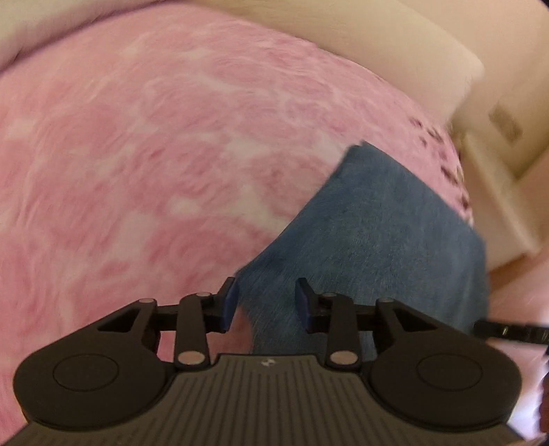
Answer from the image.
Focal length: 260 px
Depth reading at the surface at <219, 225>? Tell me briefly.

Estimated at 229 millimetres.

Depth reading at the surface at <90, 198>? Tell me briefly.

Estimated at 198 millimetres.

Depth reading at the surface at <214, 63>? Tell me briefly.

Estimated at 380 millimetres.

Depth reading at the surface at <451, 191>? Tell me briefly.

Estimated at 380 millimetres.

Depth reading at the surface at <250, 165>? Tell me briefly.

Estimated at 278 millimetres.

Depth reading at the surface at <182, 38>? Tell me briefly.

Estimated at 409 millimetres.

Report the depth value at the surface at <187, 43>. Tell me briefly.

Close to 400 millimetres.

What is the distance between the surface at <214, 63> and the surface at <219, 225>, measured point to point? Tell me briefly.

Somewhere around 320 millimetres.

